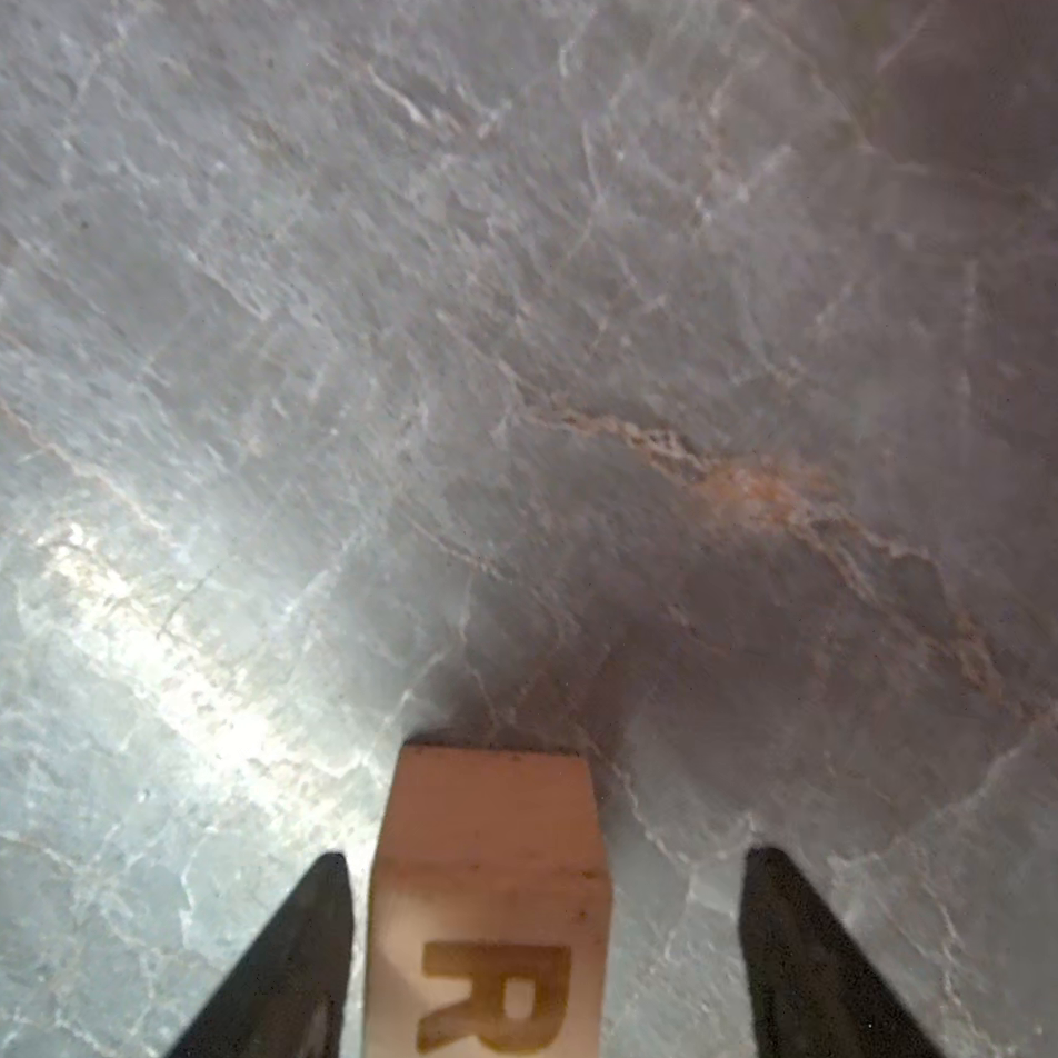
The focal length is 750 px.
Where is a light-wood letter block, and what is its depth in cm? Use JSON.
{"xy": [489, 892], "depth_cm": 9.1}
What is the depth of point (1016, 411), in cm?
11.5
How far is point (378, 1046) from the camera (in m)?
0.093
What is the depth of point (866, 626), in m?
0.119
